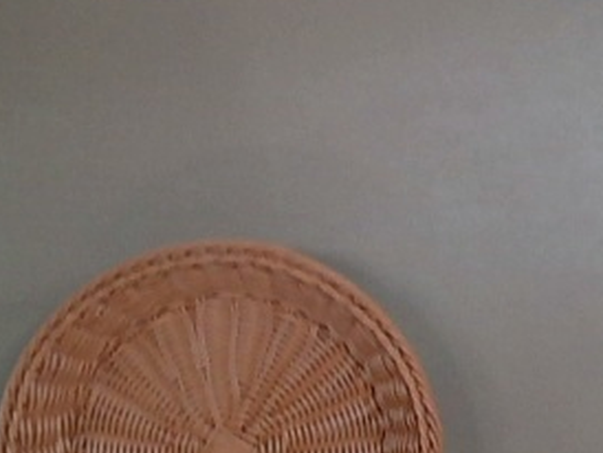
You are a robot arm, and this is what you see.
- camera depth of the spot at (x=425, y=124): 63.1 cm
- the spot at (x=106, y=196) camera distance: 63.9 cm
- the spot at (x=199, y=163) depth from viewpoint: 63.7 cm
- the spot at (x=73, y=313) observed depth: 58.3 cm
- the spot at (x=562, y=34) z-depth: 63.0 cm
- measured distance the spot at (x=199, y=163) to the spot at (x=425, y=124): 16.8 cm
